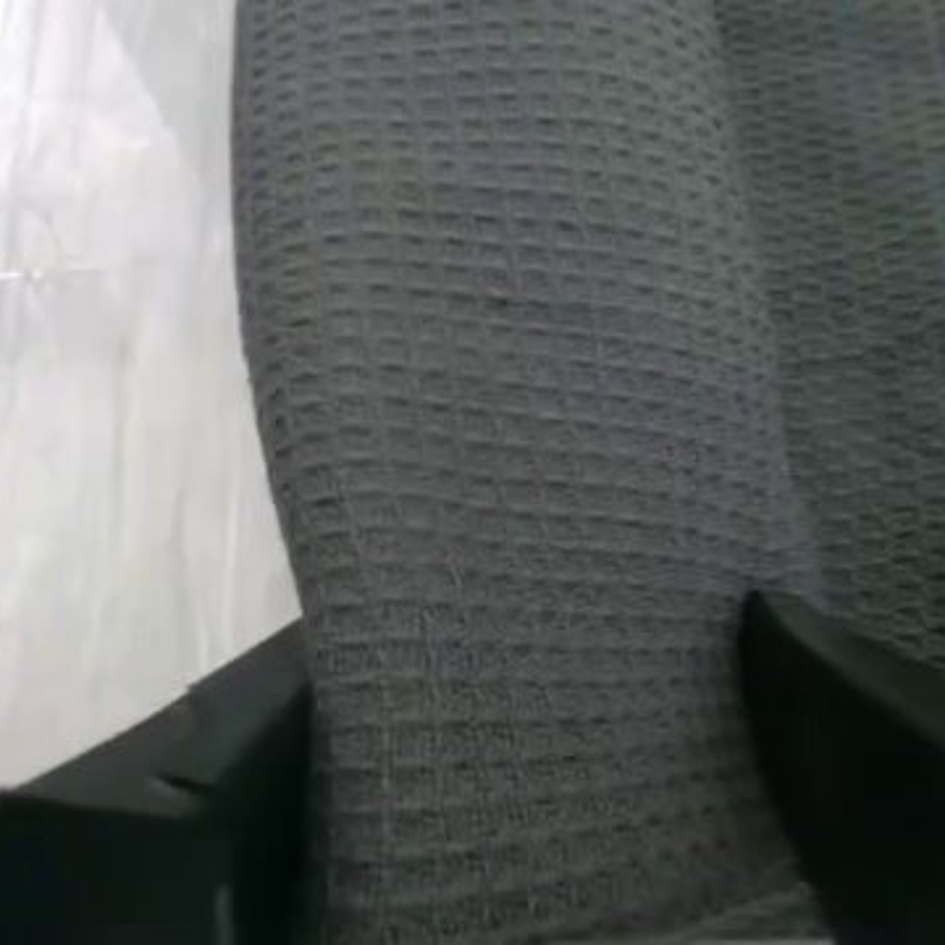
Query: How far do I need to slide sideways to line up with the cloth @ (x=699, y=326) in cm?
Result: Right: 1.8 cm
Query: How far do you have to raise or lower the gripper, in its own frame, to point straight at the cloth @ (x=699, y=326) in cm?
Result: Up: 3.5 cm
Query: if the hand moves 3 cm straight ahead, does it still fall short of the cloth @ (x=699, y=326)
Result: No
